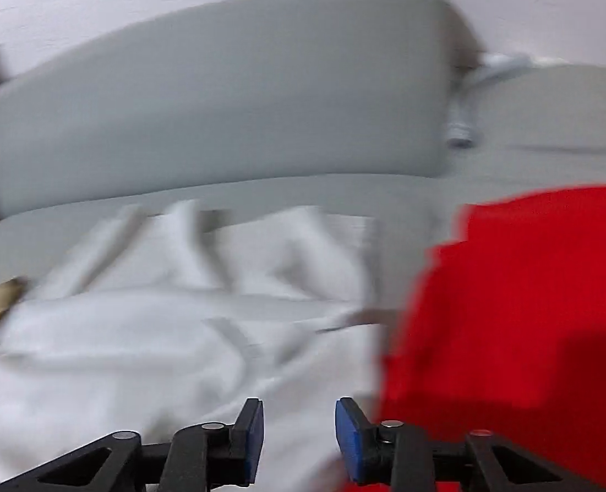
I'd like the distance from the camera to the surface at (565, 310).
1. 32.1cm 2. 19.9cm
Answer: 2
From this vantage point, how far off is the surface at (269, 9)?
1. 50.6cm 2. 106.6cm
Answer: 1
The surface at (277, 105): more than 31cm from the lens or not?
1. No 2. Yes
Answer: 2
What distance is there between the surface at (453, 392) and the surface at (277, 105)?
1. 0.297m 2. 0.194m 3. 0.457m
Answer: 3
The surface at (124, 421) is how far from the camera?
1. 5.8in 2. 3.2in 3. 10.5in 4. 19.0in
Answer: 3
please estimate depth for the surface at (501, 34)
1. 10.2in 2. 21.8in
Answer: 2
